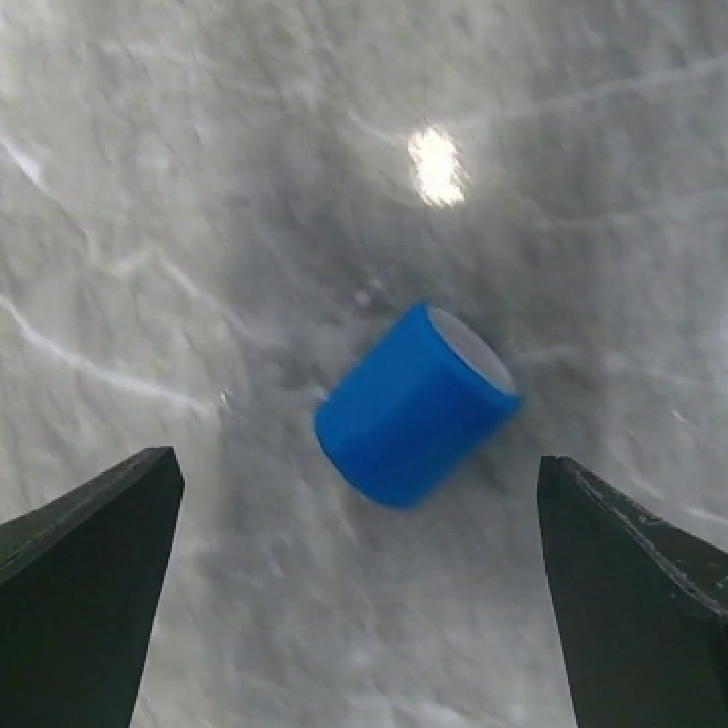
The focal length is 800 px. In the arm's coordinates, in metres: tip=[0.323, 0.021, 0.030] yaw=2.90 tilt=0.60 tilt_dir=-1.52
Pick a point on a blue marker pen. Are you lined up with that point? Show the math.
Blue marker pen: pixel (420, 406)
Going straight down, the gripper lands at: (357, 472)
Gap right in the image ≈ 0.012 m
Gap up in the image ≈ 0.014 m
Image right, in the arm's axes = (cos(yaw), sin(yaw)) = (cos(2.90), sin(2.90)) = (-0.971, 0.239)
Image up, in the arm's axes = (-sin(yaw), cos(yaw)) = (-0.239, -0.971)
Move = gap right · image right + gap up · image up = 0.012 · (-0.971, 0.239) + 0.014 · (-0.239, -0.971) = (-0.015, -0.011) m
Goal = tip + move = (0.323, 0.021) + (-0.015, -0.011) = (0.308, 0.010) m
Length of the move = √((-0.015)² + (-0.011)²) = 0.019 m
Lined up (within 0.02 m)? 0.019 < 0.02, so yes
